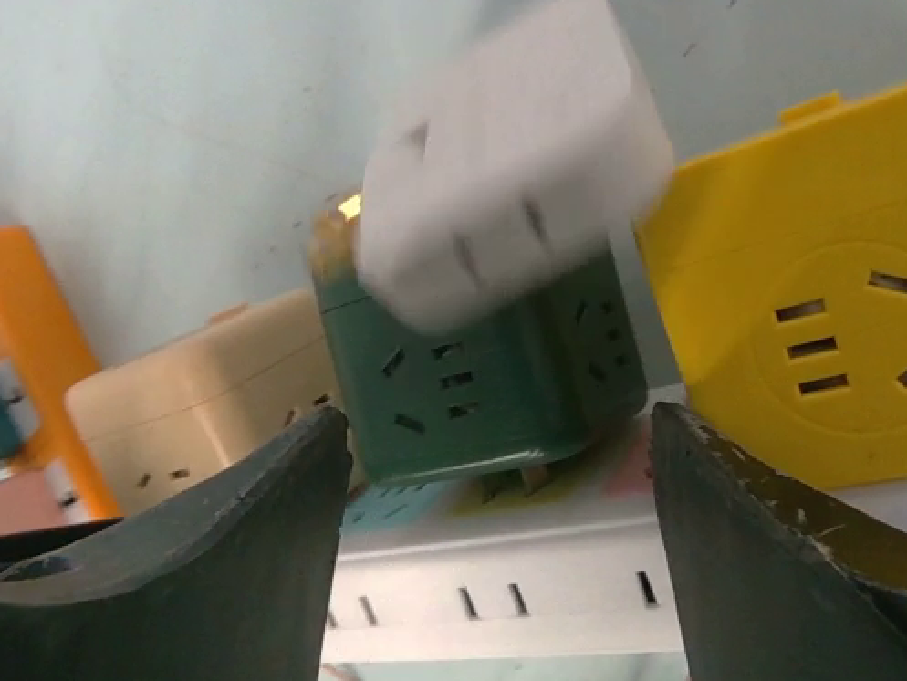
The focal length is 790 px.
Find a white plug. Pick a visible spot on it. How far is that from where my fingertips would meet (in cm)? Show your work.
Where the fingertips would meet: at (499, 420), depth ≈ 14.9 cm
White plug: at (521, 161), depth ≈ 12.9 cm
Ahead = object depth − fingertip depth = 12.9 − 14.9 = -2.0 cm
Right of the fingertips ≈ 0.4 cm
Down from the fingertips ≈ -4.5 cm
Total distance = √(ahead² + right² + down²) = √((-2.0)² + 0.4² + (-4.5)²) = 4.9 cm
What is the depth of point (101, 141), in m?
0.325
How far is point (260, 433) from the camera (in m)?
0.195
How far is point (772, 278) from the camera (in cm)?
12.2
